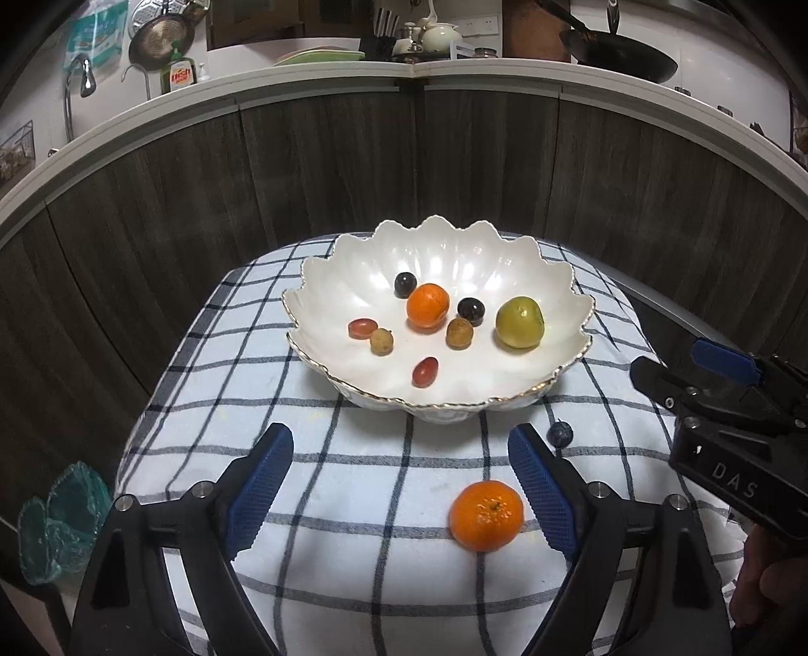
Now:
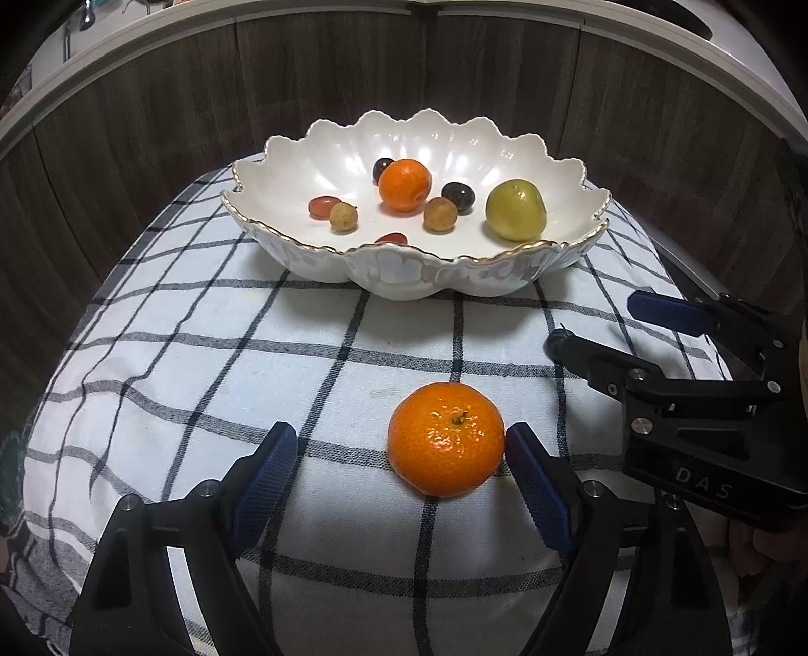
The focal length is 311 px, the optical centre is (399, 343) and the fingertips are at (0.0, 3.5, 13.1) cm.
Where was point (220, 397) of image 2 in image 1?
[314, 502]
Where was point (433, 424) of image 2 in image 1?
[479, 512]
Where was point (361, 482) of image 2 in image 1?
[434, 548]
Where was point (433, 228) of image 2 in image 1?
[455, 346]
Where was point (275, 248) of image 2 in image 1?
[341, 389]
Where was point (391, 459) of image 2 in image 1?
[453, 533]
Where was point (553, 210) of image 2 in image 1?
[548, 315]
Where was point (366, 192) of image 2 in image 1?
[393, 305]
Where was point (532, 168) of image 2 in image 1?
[528, 272]
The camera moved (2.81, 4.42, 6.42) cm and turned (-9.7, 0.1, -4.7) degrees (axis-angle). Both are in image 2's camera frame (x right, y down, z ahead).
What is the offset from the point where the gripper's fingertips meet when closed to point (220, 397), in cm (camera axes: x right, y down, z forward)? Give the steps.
In image 1: (314, 502)
Lens distortion: too large to triangulate
Depth by eye ≈ 14.5 cm
Right of the camera ≈ -9.6 cm
Down from the camera ≈ 2.9 cm
Offset = (right, down, depth) - fingertips = (-9.6, 2.9, 14.5) - (0.0, 3.5, 13.1) = (-9.6, -0.6, 1.4) cm
If I closed now, would that point be between the fingertips? no
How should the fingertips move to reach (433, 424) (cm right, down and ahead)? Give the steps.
In image 1: (479, 512)
Lens distortion: too large to triangulate
Depth by eye ≈ 10.5 cm
Right of the camera = (x - centre x) · depth / focal length = (433 - 399) · 10.5 / 311 = 1.1 cm
Down from the camera = (y - centre y) · depth / focal length = (424 - 343) · 10.5 / 311 = 2.7 cm
Offset = (right, down, depth) - fingertips = (1.1, 2.7, 10.5) - (0.0, 3.5, 13.1) = (1.1, -0.8, -2.6) cm
If I closed now, would that point be between the fingertips? maybe
